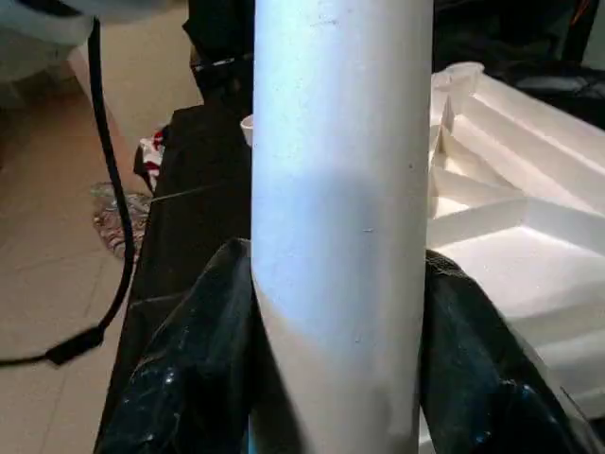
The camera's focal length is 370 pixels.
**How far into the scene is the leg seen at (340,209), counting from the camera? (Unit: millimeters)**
approximately 73mm

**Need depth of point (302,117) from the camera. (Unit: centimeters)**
approximately 7.4cm

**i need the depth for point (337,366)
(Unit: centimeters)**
approximately 7.5cm

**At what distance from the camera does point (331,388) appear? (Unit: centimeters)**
approximately 7.5cm

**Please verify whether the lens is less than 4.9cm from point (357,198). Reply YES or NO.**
NO

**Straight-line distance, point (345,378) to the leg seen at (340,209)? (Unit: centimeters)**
approximately 3.4cm

